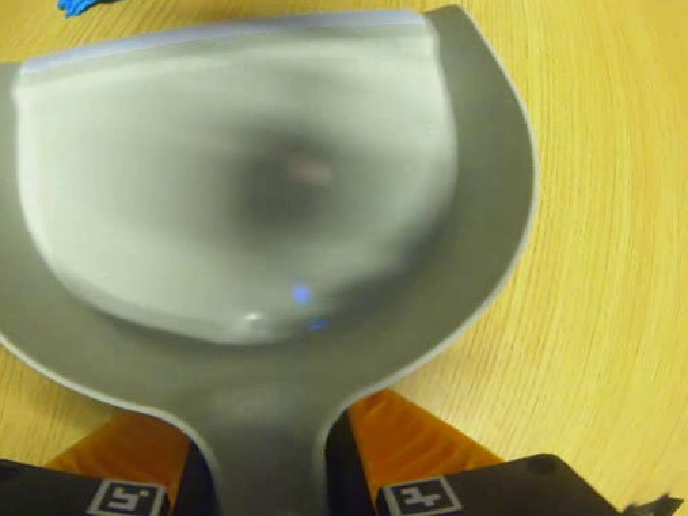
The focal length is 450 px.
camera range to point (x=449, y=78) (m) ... 0.163
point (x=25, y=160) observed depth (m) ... 0.134
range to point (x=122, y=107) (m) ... 0.143
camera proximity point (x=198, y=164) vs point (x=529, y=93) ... point (x=198, y=164)
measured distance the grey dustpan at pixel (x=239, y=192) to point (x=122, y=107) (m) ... 0.062
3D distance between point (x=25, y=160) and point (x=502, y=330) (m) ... 0.200
